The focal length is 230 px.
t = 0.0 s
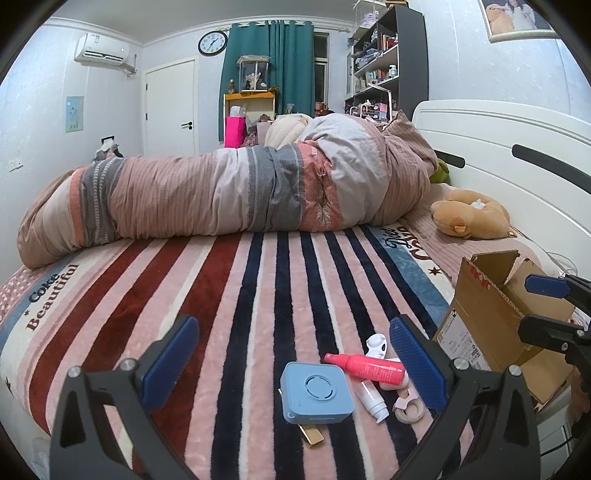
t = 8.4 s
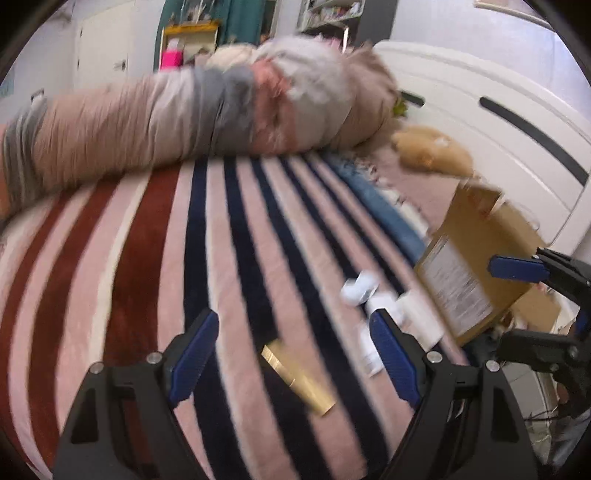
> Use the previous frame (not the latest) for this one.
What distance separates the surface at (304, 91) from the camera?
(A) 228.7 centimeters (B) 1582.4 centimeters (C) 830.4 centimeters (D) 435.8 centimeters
A
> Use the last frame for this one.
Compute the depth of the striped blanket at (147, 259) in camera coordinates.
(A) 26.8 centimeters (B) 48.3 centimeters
A
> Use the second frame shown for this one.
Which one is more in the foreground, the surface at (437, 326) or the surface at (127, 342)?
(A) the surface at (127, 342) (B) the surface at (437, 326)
A
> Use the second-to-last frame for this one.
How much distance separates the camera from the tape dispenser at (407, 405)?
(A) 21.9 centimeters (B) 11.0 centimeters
A
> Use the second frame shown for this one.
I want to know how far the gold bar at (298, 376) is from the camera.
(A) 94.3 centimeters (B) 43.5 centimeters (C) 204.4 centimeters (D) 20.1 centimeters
D
